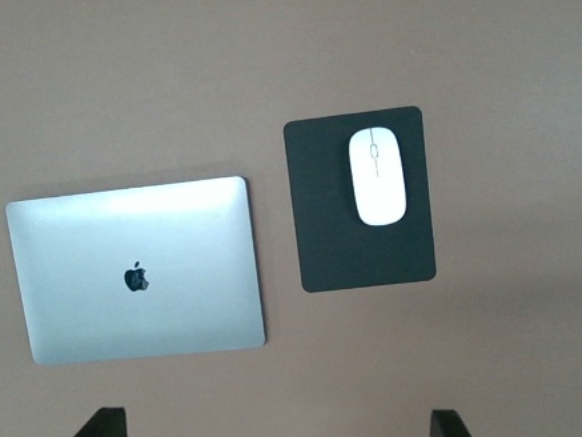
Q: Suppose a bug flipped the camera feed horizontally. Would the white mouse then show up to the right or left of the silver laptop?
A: Left.
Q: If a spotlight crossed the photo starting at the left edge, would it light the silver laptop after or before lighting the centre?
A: Before.
